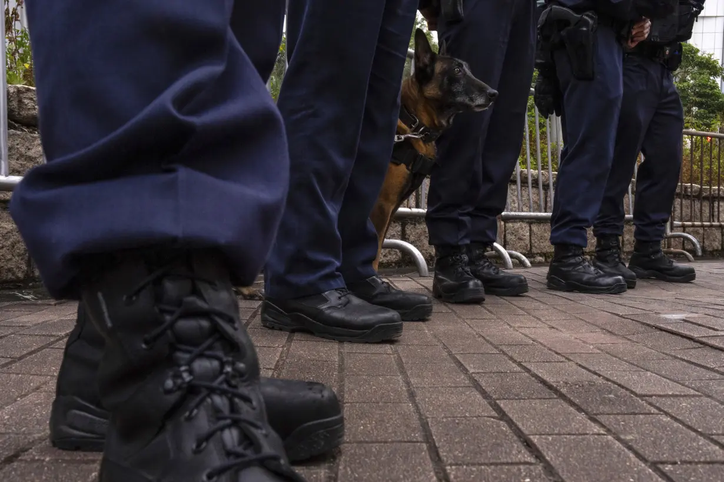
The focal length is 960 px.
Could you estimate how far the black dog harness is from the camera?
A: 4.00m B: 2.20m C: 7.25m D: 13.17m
B
